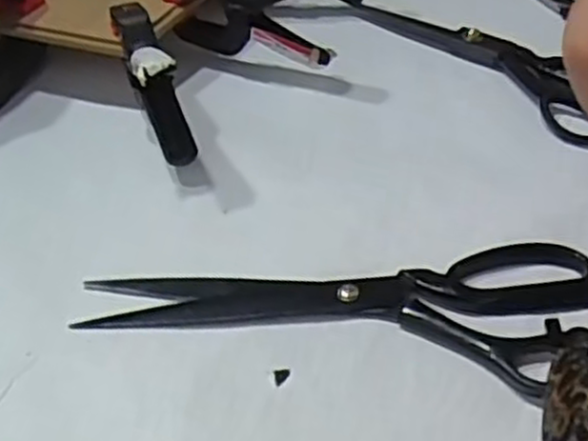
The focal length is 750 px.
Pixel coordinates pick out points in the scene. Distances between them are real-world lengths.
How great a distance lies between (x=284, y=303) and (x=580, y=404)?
0.888ft

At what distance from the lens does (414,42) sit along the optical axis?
0.548 meters

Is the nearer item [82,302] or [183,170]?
[82,302]

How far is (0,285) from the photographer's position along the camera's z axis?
0.392 meters

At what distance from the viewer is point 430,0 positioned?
0.631 meters

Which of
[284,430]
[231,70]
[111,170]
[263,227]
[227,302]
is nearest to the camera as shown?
[284,430]

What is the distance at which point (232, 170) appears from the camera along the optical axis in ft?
1.442

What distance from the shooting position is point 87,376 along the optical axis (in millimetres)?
348

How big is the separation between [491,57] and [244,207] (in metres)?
0.216

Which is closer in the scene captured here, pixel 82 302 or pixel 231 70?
pixel 82 302

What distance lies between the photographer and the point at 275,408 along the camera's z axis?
0.331 meters

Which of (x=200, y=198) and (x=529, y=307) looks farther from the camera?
(x=200, y=198)

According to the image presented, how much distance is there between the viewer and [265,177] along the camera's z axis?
0.434 meters

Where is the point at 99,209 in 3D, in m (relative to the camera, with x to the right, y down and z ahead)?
(-0.104, -0.007, 0.429)

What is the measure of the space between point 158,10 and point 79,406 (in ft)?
0.900

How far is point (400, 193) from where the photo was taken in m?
0.421

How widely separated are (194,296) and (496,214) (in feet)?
0.546

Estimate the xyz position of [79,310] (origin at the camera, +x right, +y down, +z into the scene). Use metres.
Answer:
(-0.099, 0.041, 0.378)

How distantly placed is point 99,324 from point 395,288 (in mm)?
138

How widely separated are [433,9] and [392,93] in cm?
16.9

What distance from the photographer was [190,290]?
37.8 centimetres

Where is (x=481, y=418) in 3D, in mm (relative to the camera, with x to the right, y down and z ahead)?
(80, 83, 318)

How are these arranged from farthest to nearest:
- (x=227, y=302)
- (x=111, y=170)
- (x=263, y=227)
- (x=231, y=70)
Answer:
(x=231, y=70) → (x=111, y=170) → (x=263, y=227) → (x=227, y=302)
